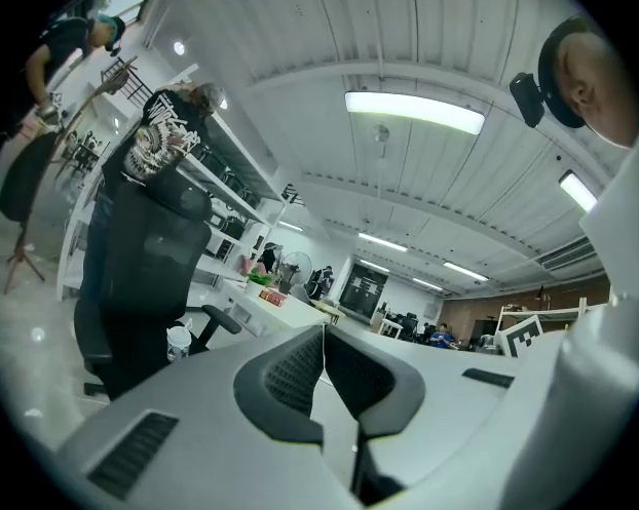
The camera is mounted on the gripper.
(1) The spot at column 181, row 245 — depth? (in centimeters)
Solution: 65 centimetres
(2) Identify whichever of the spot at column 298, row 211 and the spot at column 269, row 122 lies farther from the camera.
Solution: the spot at column 298, row 211
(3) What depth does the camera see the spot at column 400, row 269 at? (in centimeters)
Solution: 525 centimetres
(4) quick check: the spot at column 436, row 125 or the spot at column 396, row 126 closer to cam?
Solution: the spot at column 436, row 125
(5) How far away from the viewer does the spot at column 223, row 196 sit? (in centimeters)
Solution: 170 centimetres
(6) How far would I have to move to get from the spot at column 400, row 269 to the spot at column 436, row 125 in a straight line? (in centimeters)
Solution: 486 centimetres
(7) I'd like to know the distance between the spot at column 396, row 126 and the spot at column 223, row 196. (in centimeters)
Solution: 228 centimetres
